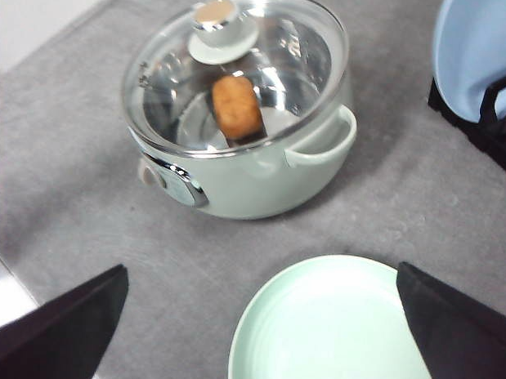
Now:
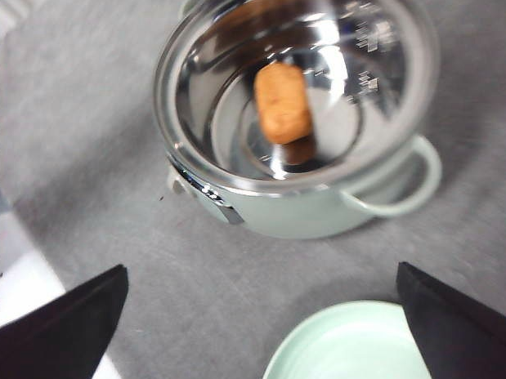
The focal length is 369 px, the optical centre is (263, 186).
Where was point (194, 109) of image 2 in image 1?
[159, 116]
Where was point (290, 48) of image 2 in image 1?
[240, 71]
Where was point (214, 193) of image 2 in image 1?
[181, 169]
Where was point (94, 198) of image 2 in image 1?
[67, 217]
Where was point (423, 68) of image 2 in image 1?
[336, 58]
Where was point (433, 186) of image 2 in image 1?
[354, 138]
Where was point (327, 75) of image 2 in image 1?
[271, 88]
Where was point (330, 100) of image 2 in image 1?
[276, 111]
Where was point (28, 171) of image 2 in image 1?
[1, 202]
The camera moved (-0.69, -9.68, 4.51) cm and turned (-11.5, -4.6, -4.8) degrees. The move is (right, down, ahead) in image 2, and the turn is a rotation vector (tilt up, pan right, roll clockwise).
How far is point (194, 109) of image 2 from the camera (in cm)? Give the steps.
Same point in image 1: (159, 116)
Lens distortion: small
Without the rotation = (159, 116) rotated by (11.5, 4.6, 4.8) degrees = (195, 30)
Parallax in y = 30 - 109 = -79 px
Pixels from centre = 30 - 186 = -156 px
Depth = (focal length × move down - pixels from centre × move ahead) / parallax = (369 × (-9.68) - (-156) × 4.51) / (-79) = (-3571.92 - (-703.56)) / (-79) = -2868.36 / (-79) = 36.3 cm
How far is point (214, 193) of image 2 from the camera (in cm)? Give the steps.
Same point in image 1: (181, 169)
Lens distortion: small
Without the rotation = (181, 169) rotated by (11.5, 4.6, 4.8) degrees = (214, 88)
Parallax in y = 88 - 193 = -105 px
Pixels from centre = 88 - 186 = -98 px
Depth = (focal length × move down - pixels from centre × move ahead) / parallax = (369 × (-9.68) - (-98) × 4.51) / (-105) = (-3571.92 - (-441.98)) / (-105) = -3129.94 / (-105) = 29.8 cm
